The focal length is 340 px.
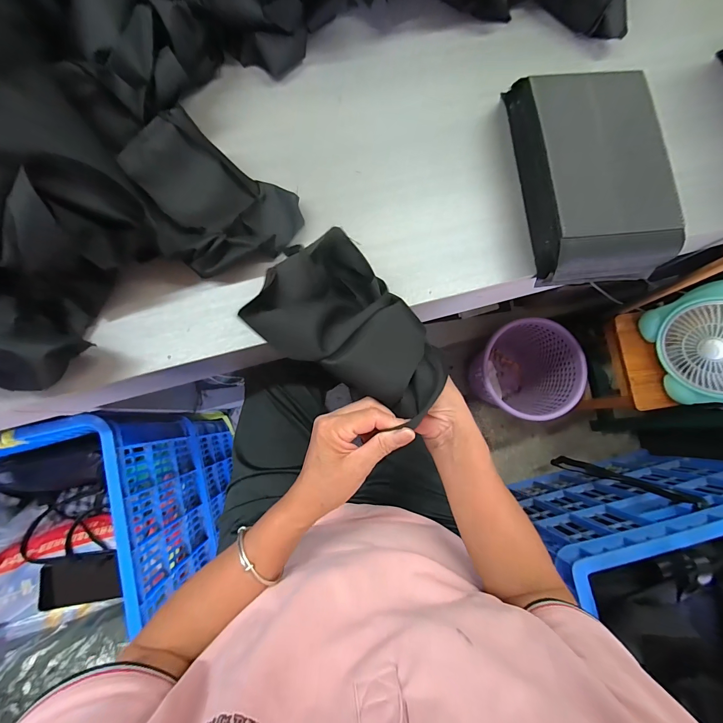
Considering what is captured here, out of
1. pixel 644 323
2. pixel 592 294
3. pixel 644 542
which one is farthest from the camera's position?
pixel 592 294

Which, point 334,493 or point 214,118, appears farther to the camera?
point 214,118

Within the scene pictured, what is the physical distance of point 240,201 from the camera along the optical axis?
415 millimetres

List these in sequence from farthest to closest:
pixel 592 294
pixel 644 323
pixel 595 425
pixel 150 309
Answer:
pixel 595 425
pixel 592 294
pixel 644 323
pixel 150 309

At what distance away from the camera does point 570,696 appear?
20.6 cm

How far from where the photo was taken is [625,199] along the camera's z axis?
40.2cm

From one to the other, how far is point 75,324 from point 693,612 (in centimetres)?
95.7

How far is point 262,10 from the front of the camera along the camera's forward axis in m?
0.420

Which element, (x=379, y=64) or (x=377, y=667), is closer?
(x=377, y=667)

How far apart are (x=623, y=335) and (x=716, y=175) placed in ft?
1.110

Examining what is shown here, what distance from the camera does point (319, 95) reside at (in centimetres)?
47.7

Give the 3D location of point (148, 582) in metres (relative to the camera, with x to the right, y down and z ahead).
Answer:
(-0.357, 0.371, 0.569)

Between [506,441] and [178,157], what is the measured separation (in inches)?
45.07

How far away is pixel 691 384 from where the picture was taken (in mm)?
702

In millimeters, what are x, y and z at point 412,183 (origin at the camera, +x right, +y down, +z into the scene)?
(72, -253, 482)

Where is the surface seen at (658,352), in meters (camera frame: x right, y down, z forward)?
(0.657, -0.020, 0.749)

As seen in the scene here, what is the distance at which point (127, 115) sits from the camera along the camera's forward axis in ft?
1.235

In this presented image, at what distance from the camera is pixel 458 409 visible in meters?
0.343

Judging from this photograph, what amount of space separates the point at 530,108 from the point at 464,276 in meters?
0.218

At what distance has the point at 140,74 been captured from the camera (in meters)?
0.377

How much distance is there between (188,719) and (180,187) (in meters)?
0.475

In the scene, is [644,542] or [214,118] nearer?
[214,118]

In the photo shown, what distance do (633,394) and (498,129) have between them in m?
0.644
